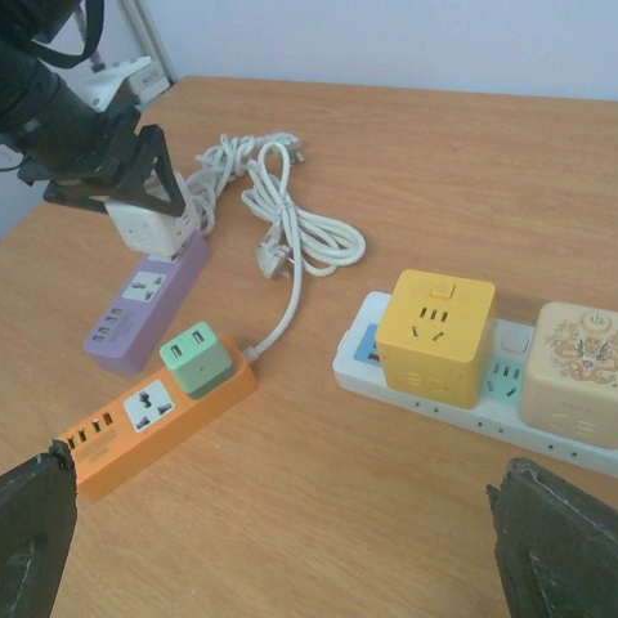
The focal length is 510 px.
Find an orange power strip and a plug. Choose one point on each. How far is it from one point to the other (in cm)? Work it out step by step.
Orange power strip: at (153, 417), depth ~ 37.9 cm
Plug: at (197, 359), depth ~ 35.3 cm
Difference in the image plane ~ 6.0 cm
Depth difference = 37.9 - 35.3 = 2.6 cm
Total distance = sqrt(difference in the image plane**2 + depth difference**2) = sqrt(6.0**2 + 2.6**2) = 6.5 cm
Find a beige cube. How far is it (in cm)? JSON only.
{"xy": [589, 367], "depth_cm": 25.7}
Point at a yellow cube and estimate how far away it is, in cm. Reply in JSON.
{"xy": [434, 334], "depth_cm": 29.3}
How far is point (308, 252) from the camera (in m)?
0.473
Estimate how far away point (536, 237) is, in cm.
43.2
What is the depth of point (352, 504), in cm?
33.1
